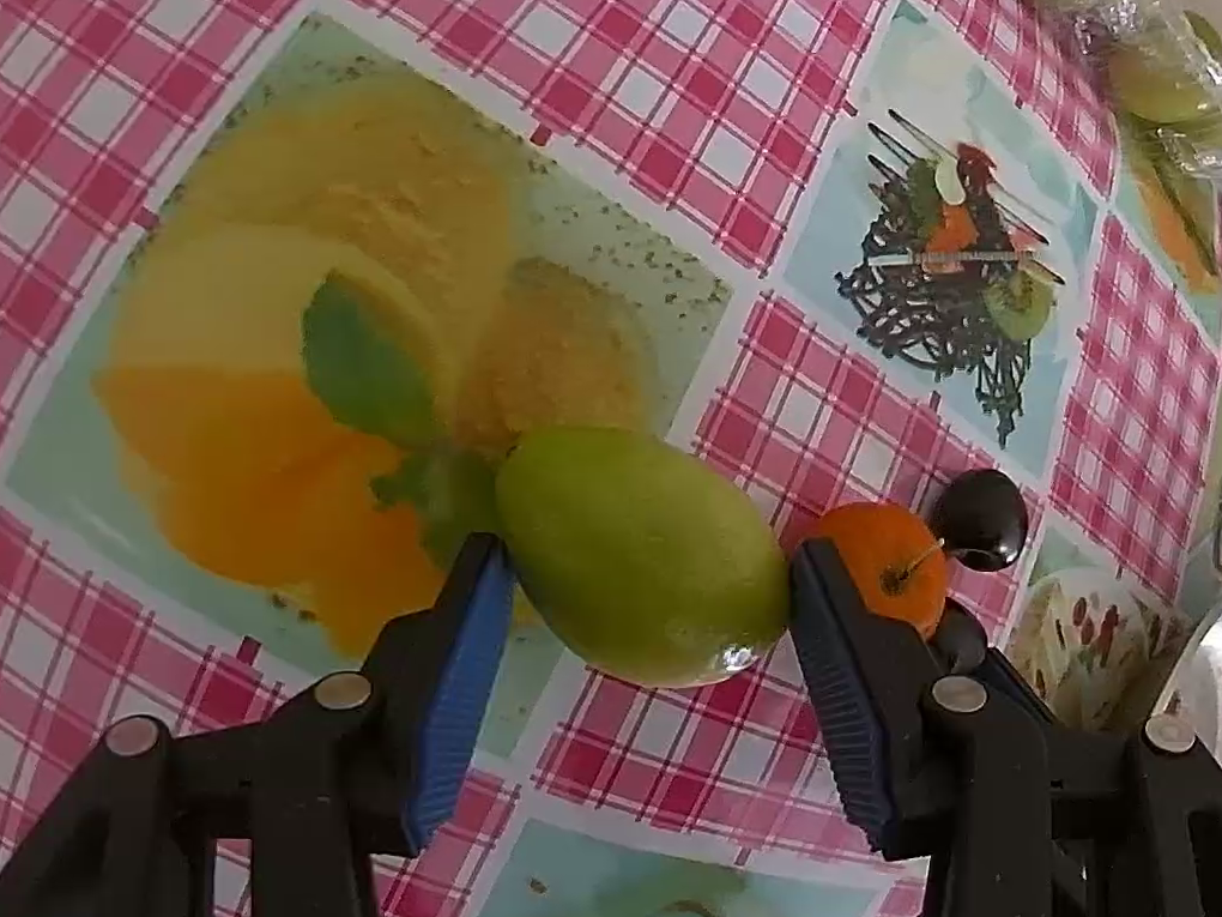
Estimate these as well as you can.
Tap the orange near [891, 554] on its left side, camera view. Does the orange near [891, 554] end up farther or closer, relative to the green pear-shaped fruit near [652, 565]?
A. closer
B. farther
B
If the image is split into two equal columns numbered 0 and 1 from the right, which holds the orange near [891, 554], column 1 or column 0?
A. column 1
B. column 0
B
